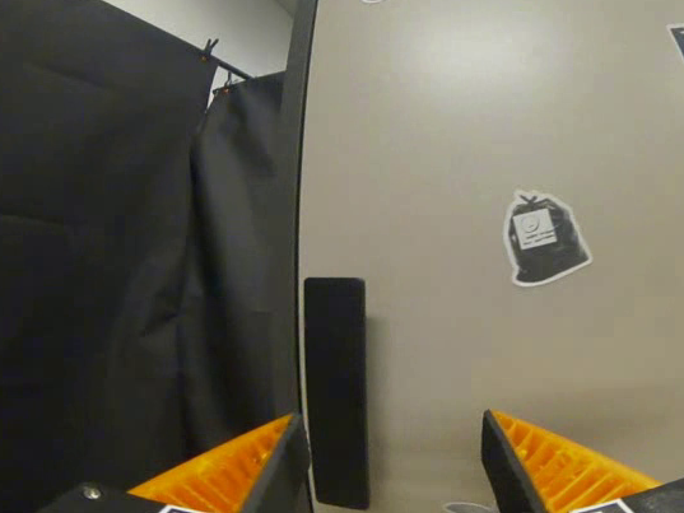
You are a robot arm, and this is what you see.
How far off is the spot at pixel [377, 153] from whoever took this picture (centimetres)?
Around 22.4 centimetres.
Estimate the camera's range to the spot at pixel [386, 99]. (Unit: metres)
Around 0.224 metres.
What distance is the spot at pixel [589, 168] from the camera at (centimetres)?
Around 17.8 centimetres.
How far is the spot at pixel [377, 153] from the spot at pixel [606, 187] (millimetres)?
Around 129 millimetres.
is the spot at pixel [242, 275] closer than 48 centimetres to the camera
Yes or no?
No.
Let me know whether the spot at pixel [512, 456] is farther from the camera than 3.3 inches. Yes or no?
Yes.
